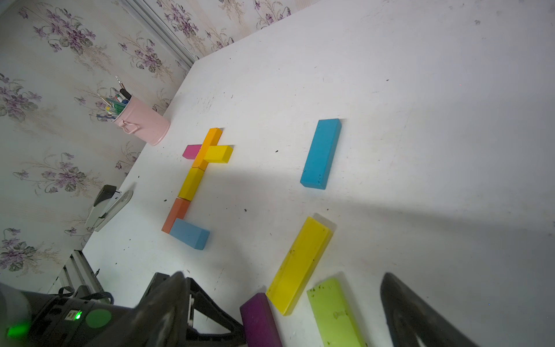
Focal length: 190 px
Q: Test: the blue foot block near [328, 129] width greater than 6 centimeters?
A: No.
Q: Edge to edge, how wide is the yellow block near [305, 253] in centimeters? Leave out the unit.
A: 3.1
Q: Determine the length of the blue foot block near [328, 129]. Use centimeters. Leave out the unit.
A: 9.2
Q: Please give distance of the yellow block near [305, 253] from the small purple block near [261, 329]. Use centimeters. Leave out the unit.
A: 8.2
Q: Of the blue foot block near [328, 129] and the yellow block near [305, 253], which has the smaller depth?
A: yellow block
